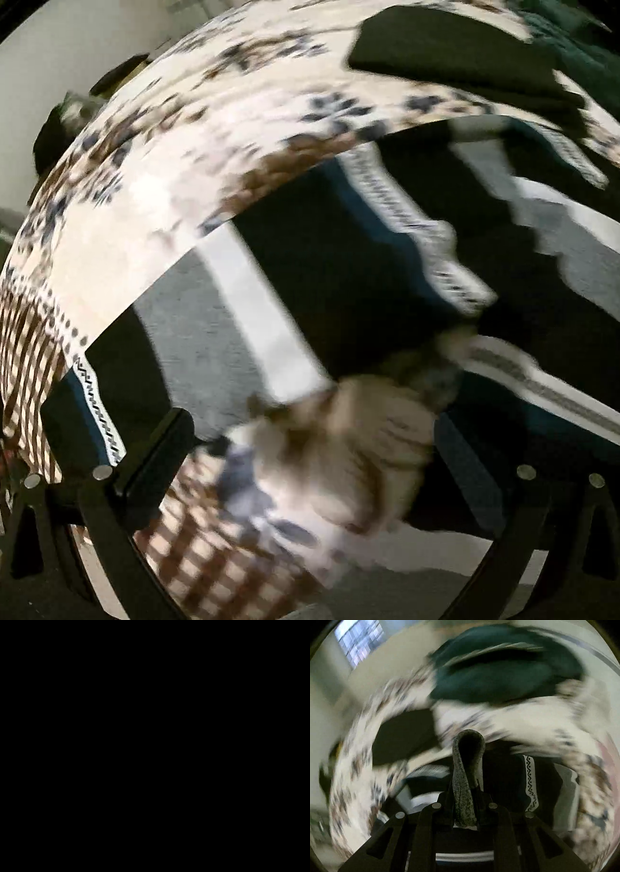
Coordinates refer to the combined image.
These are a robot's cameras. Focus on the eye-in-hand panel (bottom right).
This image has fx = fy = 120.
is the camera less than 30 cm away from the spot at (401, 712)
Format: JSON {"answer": false}
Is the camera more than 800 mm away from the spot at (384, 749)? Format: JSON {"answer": false}
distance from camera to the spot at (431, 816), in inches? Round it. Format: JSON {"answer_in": 3}
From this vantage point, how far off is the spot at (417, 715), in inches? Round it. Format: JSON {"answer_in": 15}
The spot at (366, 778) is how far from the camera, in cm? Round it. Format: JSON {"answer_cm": 35}
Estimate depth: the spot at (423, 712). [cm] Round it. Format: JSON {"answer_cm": 39}
